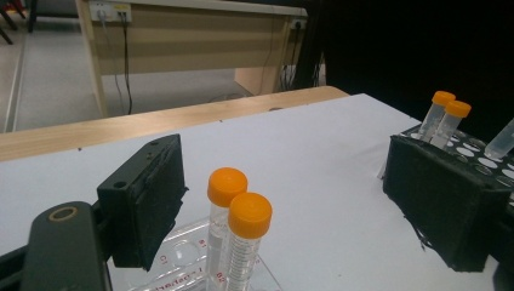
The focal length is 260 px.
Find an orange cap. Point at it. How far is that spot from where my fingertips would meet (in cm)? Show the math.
Where the fingertips would meet: at (280, 150), depth ≈ 11.2 cm
Orange cap: at (250, 210), depth ≈ 12.4 cm
Forward = object depth - fingertip depth = 12.4 - 11.2 = 1.2 cm
Right of the fingertips ≈ -1.3 cm
Down from the fingertips ≈ 2.9 cm
Total distance = √(forward² + right² + down²) = √(1.2² + (-1.3)² + 2.9²) = 3.4 cm
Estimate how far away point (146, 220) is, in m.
0.07
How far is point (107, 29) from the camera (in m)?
1.27
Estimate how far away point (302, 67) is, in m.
1.55
